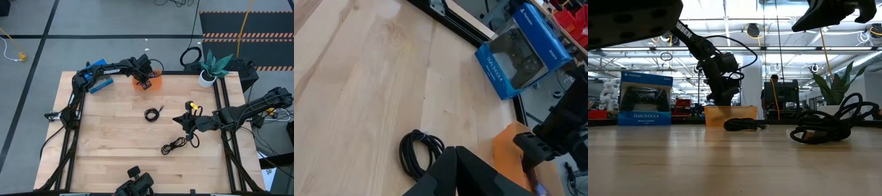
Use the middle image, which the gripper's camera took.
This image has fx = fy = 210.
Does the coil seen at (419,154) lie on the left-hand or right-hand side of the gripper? Left
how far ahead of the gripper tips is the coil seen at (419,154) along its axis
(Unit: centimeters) 20.7cm
